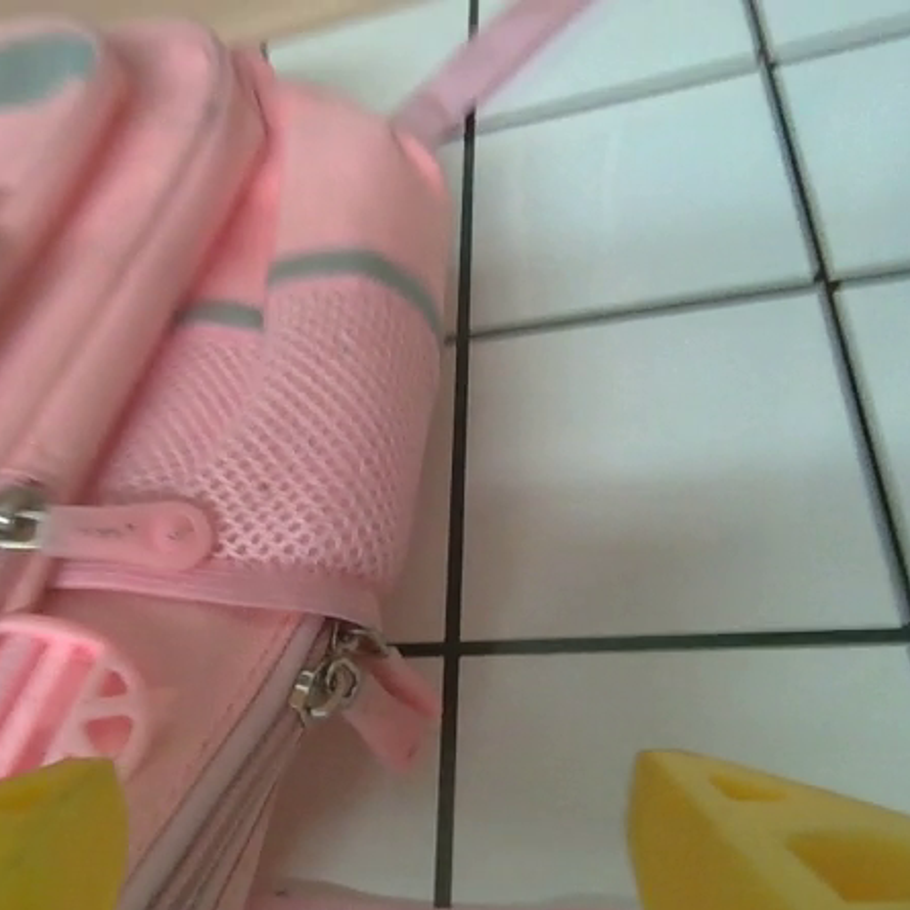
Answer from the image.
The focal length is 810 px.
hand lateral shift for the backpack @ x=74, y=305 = 7cm left
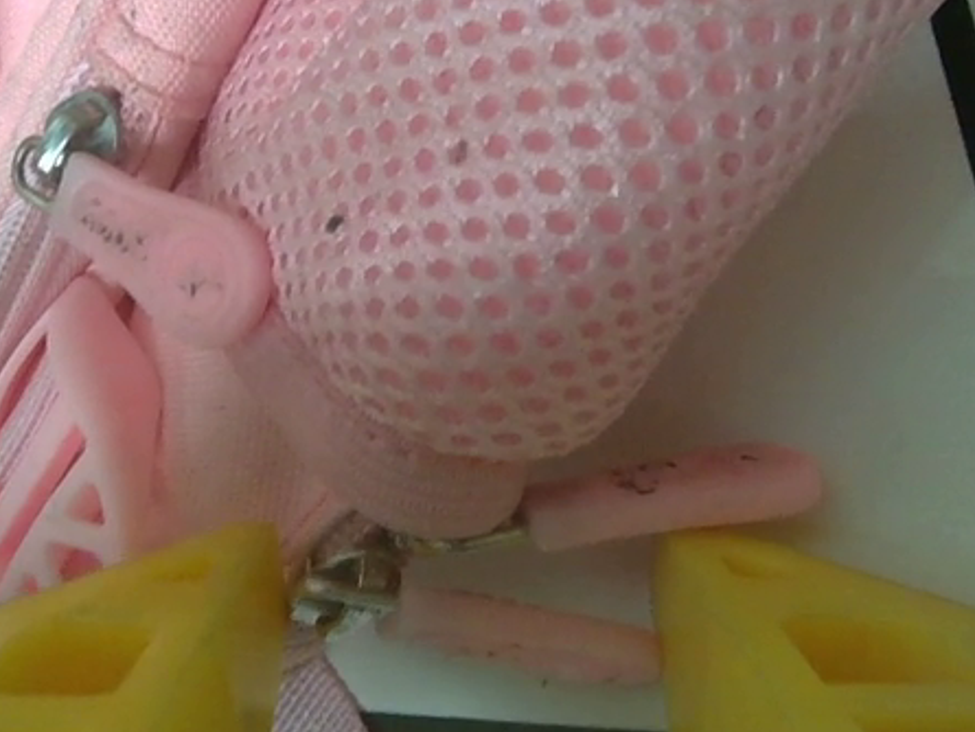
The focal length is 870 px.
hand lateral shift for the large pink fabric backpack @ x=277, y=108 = 2cm left
